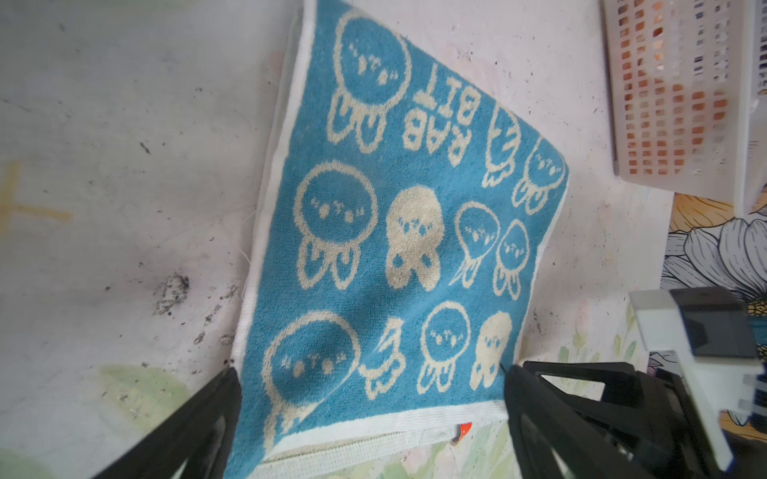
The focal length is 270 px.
Comparing the towel at <394, 248> with the white basket at <672, 82>, the fingertips are nearer to the towel.
